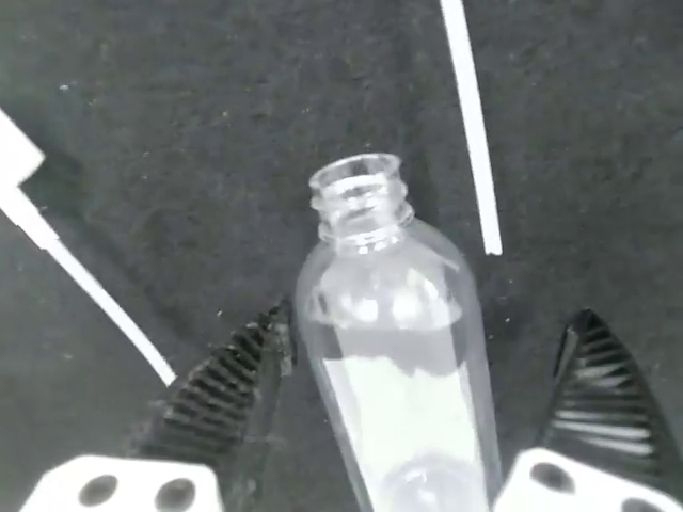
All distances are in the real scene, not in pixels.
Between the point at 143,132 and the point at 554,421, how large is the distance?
10.7 cm

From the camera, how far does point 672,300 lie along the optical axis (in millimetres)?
135

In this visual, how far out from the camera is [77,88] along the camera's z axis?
0.11 m

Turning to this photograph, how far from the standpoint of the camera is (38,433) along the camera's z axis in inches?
6.49

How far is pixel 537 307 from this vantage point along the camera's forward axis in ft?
0.45

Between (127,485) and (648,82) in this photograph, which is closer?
(127,485)

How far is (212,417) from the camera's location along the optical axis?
9.3 centimetres

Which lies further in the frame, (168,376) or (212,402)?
(168,376)

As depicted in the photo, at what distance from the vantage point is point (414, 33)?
0.11 m

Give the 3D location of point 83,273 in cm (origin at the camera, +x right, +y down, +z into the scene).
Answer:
(-7.0, 0.7, 13.5)

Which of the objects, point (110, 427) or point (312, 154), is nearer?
point (312, 154)

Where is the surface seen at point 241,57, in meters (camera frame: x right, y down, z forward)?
(-0.021, -0.043, 0.109)

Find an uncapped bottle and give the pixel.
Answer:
[395,364]

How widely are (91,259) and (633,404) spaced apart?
13.1 centimetres

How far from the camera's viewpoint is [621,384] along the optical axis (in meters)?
0.09

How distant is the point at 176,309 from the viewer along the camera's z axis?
0.460ft

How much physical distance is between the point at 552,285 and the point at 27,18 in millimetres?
144

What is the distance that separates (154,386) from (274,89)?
0.10 m
